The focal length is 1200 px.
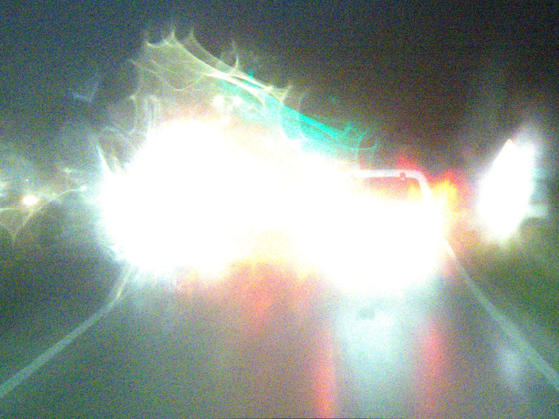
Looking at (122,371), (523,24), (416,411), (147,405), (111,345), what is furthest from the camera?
(523,24)

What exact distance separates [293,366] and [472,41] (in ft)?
60.0

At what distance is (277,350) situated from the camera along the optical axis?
16.3 m

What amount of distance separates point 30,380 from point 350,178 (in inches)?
293

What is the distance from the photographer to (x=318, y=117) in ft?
53.6

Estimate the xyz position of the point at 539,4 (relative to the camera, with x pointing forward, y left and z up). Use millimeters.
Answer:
(32078, -6999, 5483)

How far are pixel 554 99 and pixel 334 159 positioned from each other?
17.5 m

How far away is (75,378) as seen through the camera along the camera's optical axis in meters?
9.66

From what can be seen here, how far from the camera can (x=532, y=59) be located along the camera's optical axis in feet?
106

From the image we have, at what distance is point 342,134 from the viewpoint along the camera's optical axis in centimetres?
1632

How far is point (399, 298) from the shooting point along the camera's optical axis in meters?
16.2

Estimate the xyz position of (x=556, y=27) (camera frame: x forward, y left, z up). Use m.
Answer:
(32.02, -7.44, 4.85)

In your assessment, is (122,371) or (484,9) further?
(484,9)

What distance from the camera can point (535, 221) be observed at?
32496mm

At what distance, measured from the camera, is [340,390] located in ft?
53.2

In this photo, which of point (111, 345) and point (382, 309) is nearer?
point (111, 345)

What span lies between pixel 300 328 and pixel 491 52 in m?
18.2

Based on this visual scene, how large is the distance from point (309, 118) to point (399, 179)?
148 centimetres

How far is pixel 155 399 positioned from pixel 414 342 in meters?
7.89

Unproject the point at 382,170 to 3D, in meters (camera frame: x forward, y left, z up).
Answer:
(16.38, -1.41, 0.53)

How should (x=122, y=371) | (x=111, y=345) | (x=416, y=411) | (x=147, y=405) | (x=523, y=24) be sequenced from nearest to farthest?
1. (x=147, y=405)
2. (x=122, y=371)
3. (x=111, y=345)
4. (x=416, y=411)
5. (x=523, y=24)

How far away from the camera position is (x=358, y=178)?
53.9 ft

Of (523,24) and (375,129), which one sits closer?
(375,129)
